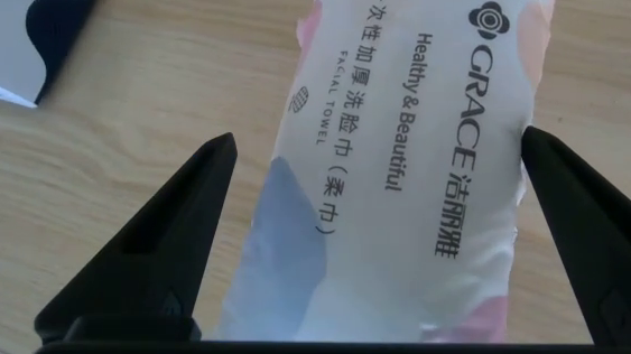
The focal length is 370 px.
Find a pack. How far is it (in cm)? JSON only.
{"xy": [410, 159], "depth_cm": 10.8}
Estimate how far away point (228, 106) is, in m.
0.23
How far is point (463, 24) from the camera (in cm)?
11.6
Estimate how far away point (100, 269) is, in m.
0.07
